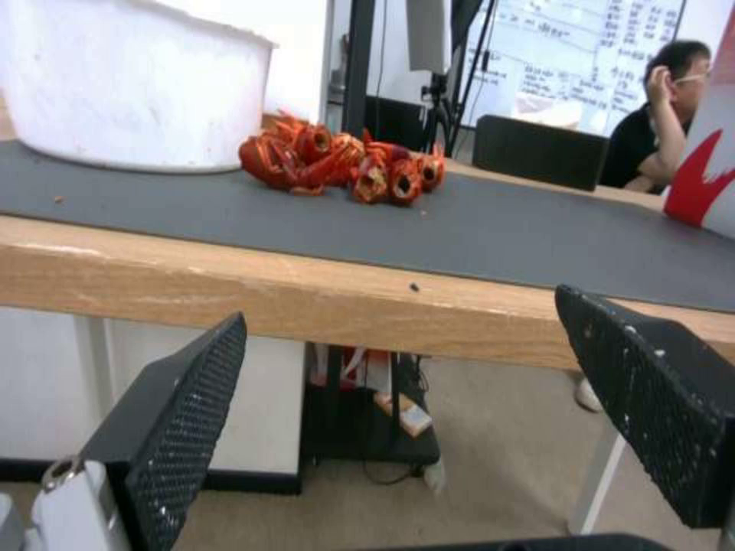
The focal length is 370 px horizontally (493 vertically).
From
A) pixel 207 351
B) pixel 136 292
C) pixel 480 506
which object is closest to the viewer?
pixel 207 351

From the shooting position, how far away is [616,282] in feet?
0.766

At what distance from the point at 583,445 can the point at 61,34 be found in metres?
1.668

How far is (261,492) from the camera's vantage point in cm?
102.8

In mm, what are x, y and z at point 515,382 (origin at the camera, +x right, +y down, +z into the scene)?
(669, 353, 1677)

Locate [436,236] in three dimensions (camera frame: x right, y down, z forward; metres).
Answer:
(0.047, -0.021, 0.255)

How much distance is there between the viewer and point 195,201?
0.774 feet

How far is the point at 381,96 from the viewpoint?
272.9 centimetres

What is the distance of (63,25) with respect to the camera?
0.228m

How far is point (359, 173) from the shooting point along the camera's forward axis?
0.986 ft

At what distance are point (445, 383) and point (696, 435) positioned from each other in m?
1.573

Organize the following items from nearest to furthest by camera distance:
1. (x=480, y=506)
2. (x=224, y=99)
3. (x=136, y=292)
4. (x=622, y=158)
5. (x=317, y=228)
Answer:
(x=136, y=292)
(x=317, y=228)
(x=224, y=99)
(x=480, y=506)
(x=622, y=158)

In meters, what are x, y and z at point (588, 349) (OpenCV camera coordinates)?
(0.061, 0.015, 0.102)

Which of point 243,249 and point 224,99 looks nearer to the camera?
point 243,249

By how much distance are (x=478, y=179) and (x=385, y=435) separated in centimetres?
79.9

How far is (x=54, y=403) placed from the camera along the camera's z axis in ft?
3.015

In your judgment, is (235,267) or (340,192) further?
(340,192)

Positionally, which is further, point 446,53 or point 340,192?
point 446,53

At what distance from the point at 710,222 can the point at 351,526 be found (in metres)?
0.894

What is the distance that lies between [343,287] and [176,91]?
185 millimetres

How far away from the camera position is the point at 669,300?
221 millimetres

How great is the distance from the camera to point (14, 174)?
22.2 cm

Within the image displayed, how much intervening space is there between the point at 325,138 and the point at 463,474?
1106 millimetres
